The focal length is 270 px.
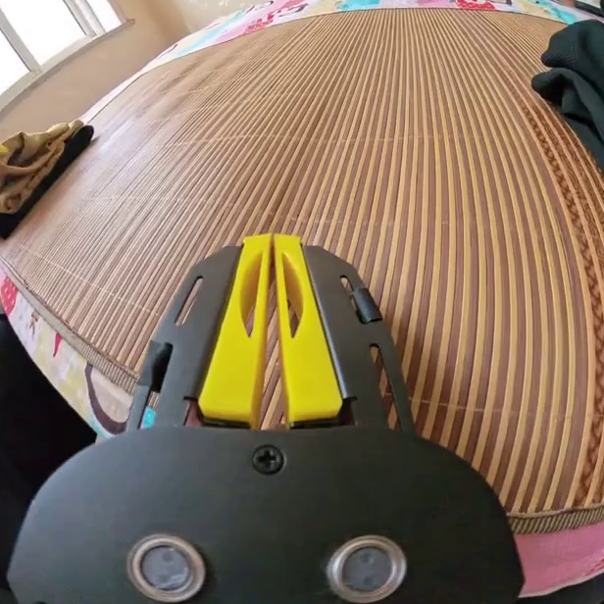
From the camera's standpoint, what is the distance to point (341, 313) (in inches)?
3.42

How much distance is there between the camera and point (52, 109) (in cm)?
73.7

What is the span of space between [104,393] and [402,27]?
0.643 meters

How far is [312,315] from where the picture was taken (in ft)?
0.283

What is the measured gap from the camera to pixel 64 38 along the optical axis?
0.659m

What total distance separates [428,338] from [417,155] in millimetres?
132

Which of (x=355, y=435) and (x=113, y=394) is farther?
(x=113, y=394)

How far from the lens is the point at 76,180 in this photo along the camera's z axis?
34.2 cm

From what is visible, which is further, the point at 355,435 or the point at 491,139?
the point at 491,139

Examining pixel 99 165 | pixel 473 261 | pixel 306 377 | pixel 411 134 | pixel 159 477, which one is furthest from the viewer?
pixel 99 165

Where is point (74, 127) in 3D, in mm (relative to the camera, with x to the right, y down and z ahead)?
(-536, -388, 403)

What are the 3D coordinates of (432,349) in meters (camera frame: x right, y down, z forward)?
(0.060, 0.023, 0.120)

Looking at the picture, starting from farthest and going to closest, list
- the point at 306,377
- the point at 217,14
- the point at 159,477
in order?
the point at 217,14, the point at 306,377, the point at 159,477

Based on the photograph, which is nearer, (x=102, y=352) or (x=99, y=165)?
(x=102, y=352)

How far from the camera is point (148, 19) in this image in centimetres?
88.9

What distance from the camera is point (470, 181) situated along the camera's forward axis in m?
0.148

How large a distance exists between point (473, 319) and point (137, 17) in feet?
6.966

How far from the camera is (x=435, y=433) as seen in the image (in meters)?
0.105

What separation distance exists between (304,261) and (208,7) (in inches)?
75.81

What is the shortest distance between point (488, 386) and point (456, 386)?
15mm

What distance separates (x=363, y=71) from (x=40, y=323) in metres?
0.463

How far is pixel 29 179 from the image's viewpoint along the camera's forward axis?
354 mm

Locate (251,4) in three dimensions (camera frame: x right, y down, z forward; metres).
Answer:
(-0.220, -1.593, 0.877)
